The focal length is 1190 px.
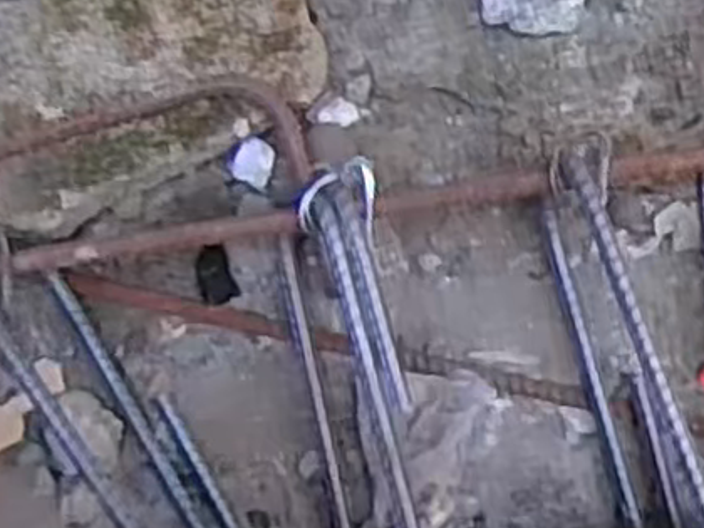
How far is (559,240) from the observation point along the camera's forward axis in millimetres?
570

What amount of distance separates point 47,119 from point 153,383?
139mm

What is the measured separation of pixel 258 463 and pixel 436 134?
7.35 inches

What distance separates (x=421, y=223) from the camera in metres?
0.588

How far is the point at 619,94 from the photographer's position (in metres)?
0.569

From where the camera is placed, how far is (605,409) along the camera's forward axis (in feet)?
1.845

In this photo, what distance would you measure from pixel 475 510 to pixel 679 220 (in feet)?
0.567

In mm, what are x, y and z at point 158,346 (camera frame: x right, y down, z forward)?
(-96, 41, 604)

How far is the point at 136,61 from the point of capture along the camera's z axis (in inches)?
22.23

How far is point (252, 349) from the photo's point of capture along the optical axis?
0.599 meters

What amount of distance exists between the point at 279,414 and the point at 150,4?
0.682 feet

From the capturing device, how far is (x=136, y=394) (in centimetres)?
60.7

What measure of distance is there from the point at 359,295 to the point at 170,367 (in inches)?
6.06

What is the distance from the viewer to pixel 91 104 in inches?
22.29

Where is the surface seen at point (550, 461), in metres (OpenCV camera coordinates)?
(0.098, 0.097, 0.579)

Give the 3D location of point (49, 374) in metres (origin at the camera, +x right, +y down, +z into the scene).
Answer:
(-0.151, 0.055, 0.607)

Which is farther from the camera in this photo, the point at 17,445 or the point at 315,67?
the point at 17,445

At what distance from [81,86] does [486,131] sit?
19.5 centimetres

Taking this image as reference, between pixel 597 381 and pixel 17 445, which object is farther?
pixel 17 445

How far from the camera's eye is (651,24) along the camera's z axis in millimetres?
567
